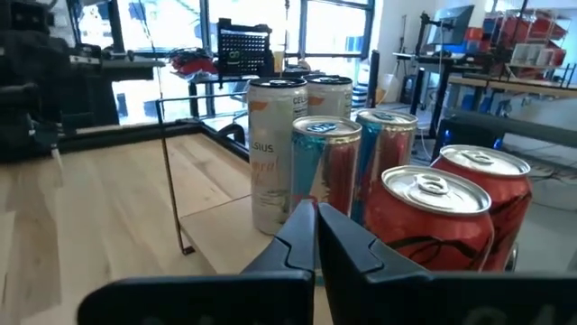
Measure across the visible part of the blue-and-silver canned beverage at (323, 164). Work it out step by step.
Real size: about 4.8 cm
Endpoints: (292, 162), (355, 167)
Size in pixels = sqrt((355 - 292)^2 + (167 - 162)^2) = 63 px
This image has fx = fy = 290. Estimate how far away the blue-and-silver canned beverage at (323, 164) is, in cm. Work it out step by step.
Depth = focal length * real size / size in pixels = 290 * 4.8 / 63 = 22.1 cm
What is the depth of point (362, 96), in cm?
524.1
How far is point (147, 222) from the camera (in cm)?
40.0
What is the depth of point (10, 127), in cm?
54.6
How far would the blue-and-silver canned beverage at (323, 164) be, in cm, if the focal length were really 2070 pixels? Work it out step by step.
Depth = focal length * real size / size in pixels = 2070 * 4.8 / 63 = 157.7 cm
